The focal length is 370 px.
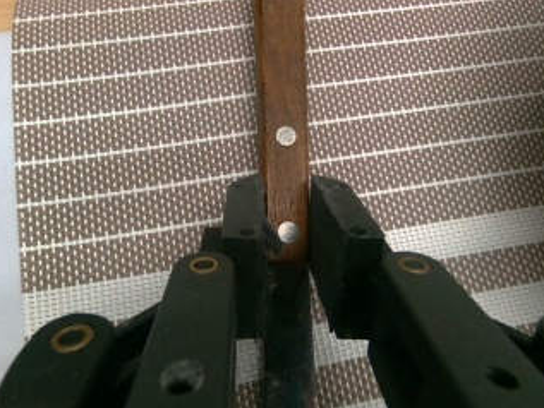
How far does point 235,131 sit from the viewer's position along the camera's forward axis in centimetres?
11.8

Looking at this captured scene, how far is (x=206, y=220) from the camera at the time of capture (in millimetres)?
110

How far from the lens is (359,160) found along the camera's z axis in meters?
0.120

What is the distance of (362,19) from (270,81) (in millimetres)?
56

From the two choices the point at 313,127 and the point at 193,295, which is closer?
the point at 193,295

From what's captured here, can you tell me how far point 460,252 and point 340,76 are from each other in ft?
0.223

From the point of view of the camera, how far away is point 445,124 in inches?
4.97

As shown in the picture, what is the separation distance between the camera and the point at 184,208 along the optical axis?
0.360 feet

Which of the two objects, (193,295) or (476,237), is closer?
(193,295)

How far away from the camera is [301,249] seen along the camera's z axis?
9.7cm

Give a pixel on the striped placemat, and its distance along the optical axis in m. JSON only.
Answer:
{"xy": [141, 127], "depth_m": 0.114}

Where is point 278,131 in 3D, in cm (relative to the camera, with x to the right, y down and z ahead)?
(0.2, -1.9, 9.9)

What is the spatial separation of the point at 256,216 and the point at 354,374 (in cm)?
5.7

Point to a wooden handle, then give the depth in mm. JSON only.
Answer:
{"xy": [280, 102], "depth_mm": 101}

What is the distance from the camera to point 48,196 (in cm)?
10.6

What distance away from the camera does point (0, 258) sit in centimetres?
10.0

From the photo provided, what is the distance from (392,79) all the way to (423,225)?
1.98 inches

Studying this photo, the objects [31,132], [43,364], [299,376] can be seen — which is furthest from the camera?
[31,132]

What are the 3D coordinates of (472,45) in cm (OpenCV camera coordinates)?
(7.0, -5.6, 13.5)
